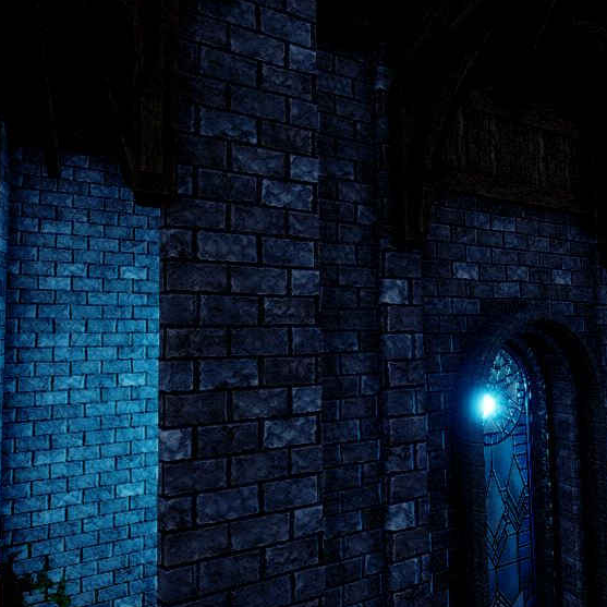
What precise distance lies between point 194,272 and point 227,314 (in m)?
0.31

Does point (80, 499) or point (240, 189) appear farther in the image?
point (80, 499)

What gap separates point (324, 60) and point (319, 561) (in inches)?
154

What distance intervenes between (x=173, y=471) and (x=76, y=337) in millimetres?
3804

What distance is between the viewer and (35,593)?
14.4 feet

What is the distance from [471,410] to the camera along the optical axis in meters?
3.07

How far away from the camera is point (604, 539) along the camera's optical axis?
11.5 ft

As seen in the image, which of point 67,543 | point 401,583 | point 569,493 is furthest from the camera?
point 67,543

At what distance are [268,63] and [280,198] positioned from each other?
2.98ft

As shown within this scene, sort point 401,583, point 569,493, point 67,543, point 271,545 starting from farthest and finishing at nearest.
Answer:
point 67,543, point 569,493, point 401,583, point 271,545

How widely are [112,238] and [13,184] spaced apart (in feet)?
4.33

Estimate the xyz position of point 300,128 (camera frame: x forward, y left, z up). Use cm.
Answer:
(244, 2, 119)

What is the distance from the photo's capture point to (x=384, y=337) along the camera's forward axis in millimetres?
3027

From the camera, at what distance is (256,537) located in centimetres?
206

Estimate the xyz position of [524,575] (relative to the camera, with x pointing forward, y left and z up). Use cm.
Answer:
(389, -260, -320)

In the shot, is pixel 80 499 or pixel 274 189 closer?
pixel 274 189

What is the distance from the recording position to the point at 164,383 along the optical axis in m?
2.00

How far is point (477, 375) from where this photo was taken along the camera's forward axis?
3.11 meters

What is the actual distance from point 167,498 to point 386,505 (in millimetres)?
1875

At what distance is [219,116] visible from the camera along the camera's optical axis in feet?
7.38

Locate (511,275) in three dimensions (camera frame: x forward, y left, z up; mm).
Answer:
(3709, -2225, 297)

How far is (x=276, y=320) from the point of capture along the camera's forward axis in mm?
2239

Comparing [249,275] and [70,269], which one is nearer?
[249,275]
